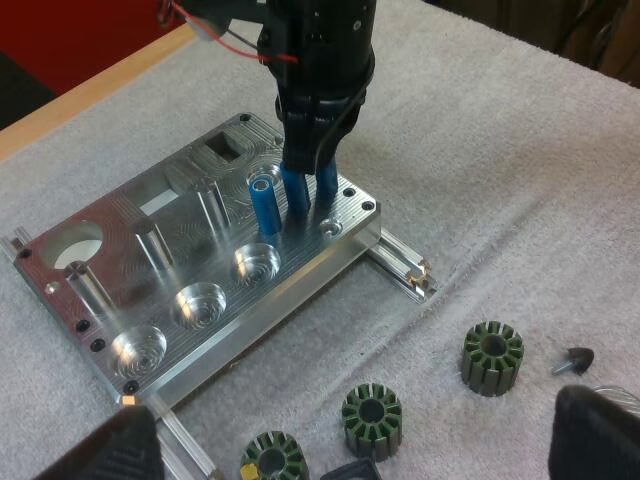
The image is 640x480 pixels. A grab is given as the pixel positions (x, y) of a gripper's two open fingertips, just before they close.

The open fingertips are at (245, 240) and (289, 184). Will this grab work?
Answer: No

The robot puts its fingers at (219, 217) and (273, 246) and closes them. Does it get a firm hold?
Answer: No

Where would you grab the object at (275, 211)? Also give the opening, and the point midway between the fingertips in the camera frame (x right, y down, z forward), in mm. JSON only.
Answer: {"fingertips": [[241, 198], [292, 228]], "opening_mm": 53, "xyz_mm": [-50, -29, 465]}

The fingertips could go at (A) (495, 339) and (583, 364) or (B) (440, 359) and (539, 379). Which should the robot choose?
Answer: B

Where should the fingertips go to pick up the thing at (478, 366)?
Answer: [[447, 353], [533, 378]]

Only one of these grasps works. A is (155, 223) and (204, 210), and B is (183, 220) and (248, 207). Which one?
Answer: B

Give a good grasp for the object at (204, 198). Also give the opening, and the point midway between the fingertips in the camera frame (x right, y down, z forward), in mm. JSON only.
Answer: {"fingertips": [[192, 220], [239, 205]], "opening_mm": 38, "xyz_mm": [-91, -30, 475]}

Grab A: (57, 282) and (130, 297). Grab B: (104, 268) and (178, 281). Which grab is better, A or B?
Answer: A

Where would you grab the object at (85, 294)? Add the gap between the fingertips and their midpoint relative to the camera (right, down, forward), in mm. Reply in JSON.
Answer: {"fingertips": [[76, 315], [104, 274]], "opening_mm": 36, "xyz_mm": [-170, 30, 432]}

